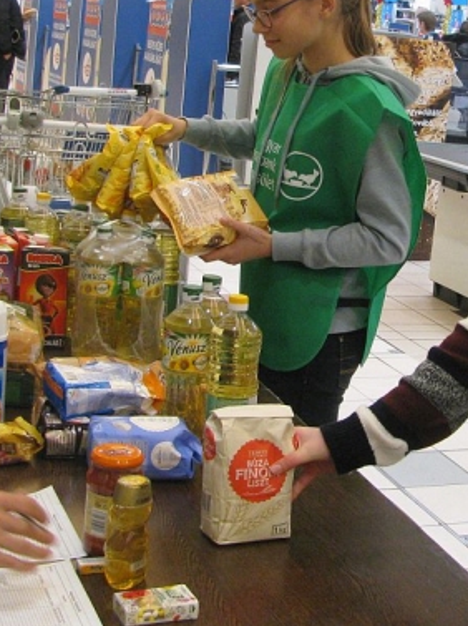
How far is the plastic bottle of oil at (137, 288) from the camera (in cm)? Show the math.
Edges: (144, 228), (139, 363)
Actual span: about 27.9 cm
Span in pixels = sqrt((144 - 139)^2 + (363 - 228)^2) = 135 px
Focal length: about 1160 px
Distance from the camera = focal length * actual span / span in pixels = 1160 * 27.9 / 135 = 239.7 cm
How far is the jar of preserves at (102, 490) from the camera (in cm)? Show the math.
Edges: (118, 443), (102, 555)
Actual span: about 15.0 cm
Span in pixels = sqrt((118 - 102)^2 + (555 - 443)^2) = 113 px
Distance from the camera = focal length * actual span / span in pixels = 1160 * 15.0 / 113 = 154.0 cm
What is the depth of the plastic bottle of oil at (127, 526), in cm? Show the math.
Edges: (132, 474), (122, 591)
Actual span: about 15.0 cm
Span in pixels = sqrt((132 - 122)^2 + (591 - 474)^2) = 117 px
Distance from the camera = focal length * actual span / span in pixels = 1160 * 15.0 / 117 = 148.7 cm
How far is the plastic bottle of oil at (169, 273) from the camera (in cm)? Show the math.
Edges: (158, 220), (175, 309)
Actual span: about 20.4 cm
Span in pixels = sqrt((175 - 158)^2 + (309 - 220)^2) = 91 px
Distance from the camera = focal length * actual span / span in pixels = 1160 * 20.4 / 91 = 260.0 cm
